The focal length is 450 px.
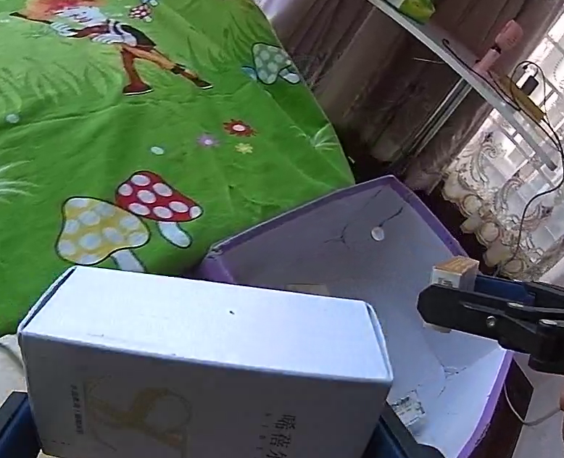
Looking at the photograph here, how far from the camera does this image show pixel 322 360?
91 mm

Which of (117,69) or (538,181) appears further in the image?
(538,181)

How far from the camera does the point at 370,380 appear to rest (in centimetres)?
8.8

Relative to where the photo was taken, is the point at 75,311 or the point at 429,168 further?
the point at 429,168

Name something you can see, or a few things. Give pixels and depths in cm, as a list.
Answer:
- white rectangular cardboard box [204, 369]: 8.4 cm

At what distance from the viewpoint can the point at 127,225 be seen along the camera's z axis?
0.29 metres

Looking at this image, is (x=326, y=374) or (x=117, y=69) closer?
(x=326, y=374)

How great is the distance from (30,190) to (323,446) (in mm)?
257

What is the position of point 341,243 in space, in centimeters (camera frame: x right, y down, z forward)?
(7.7, 1.8, 57.7)

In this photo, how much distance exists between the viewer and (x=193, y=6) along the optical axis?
20.85 inches

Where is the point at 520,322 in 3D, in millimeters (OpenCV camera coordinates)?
(102, 36, 167)

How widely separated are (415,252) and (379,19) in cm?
112.2

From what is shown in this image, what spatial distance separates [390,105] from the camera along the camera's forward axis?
5.788 ft

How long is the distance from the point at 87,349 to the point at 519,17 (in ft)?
5.67

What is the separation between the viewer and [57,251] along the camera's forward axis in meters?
0.25

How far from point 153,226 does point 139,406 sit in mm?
223

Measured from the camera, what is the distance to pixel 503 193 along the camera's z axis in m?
1.67

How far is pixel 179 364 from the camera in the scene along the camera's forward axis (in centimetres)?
8.4
